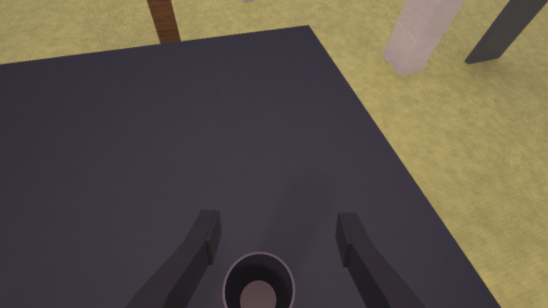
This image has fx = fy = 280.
For this image, determine the depth of the cup at (x=258, y=289). Tell me briefly.
Answer: The cup at (x=258, y=289) sits 43.2 cm from the camera.
For this image, determine the depth of the surface at (x=71, y=7). Tell me briefly.
Answer: The surface at (x=71, y=7) sits 208.8 cm from the camera.
For this image, determine the depth of the surface at (x=221, y=105). Tell me briefly.
Answer: The surface at (x=221, y=105) sits 65.2 cm from the camera.
For this image, determine the depth of the surface at (x=72, y=96). Tell me briefly.
Answer: The surface at (x=72, y=96) sits 64.1 cm from the camera.
For this image, determine the depth of the surface at (x=378, y=201). Tell me briefly.
Answer: The surface at (x=378, y=201) sits 53.4 cm from the camera.
For this image, determine the depth of the surface at (x=522, y=185). Tell me briefly.
Answer: The surface at (x=522, y=185) sits 142.3 cm from the camera.
Range to the surface at (x=342, y=167)? Tell me briefly.
Answer: In this image, the depth of the surface at (x=342, y=167) is roughly 57.4 cm.
